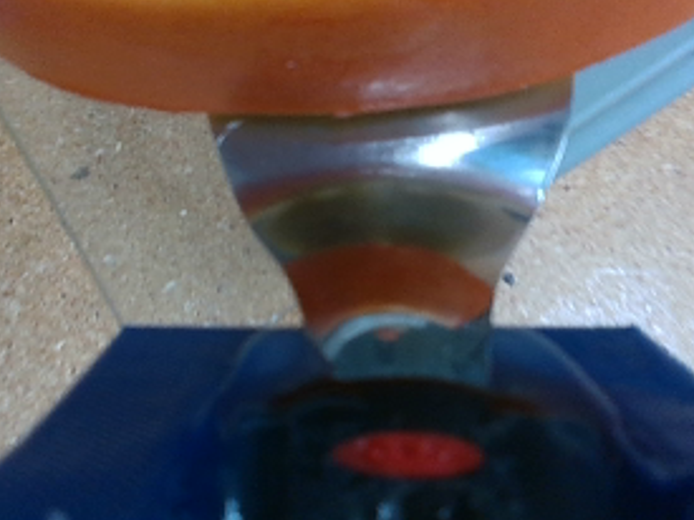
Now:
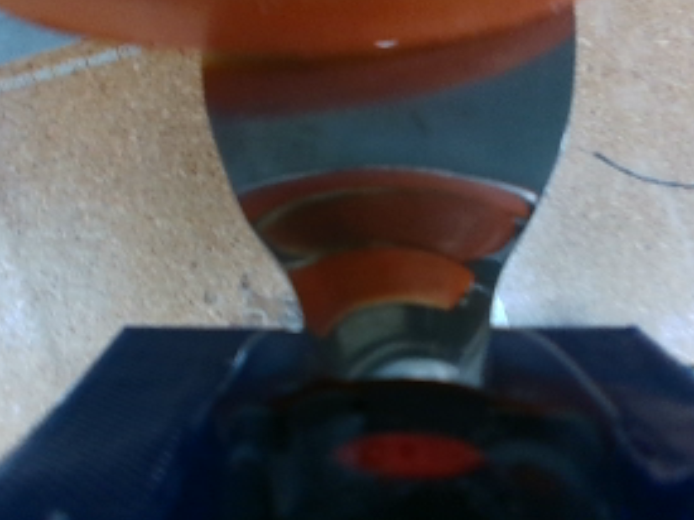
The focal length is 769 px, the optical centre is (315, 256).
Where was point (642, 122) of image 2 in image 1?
out of view
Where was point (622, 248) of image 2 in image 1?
out of view
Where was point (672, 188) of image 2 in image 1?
out of view
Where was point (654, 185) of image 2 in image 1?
out of view
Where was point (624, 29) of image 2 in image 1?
out of view
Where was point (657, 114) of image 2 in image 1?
out of view
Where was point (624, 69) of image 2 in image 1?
out of view
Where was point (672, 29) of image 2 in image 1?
out of view
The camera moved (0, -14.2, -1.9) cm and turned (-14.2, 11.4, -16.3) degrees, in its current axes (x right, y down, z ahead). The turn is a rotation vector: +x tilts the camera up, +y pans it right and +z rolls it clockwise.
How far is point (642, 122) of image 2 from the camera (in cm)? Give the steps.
In image 1: out of view, so can't triangulate
Estimated depth ≈ 26.6 cm
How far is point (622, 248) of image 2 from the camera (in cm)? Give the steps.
In image 1: out of view, so can't triangulate
Estimated depth ≈ 27.0 cm
